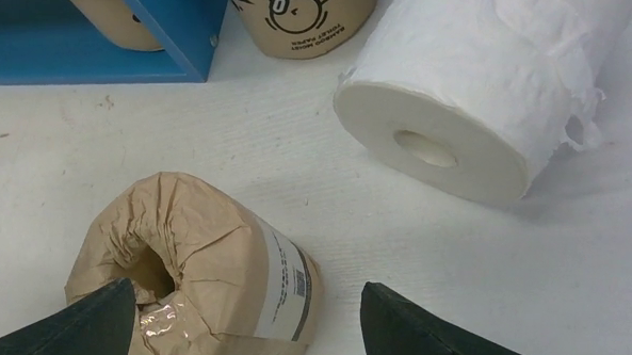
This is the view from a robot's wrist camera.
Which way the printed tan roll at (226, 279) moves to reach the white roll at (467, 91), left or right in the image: right.
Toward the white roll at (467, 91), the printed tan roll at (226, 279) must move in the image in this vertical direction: up.
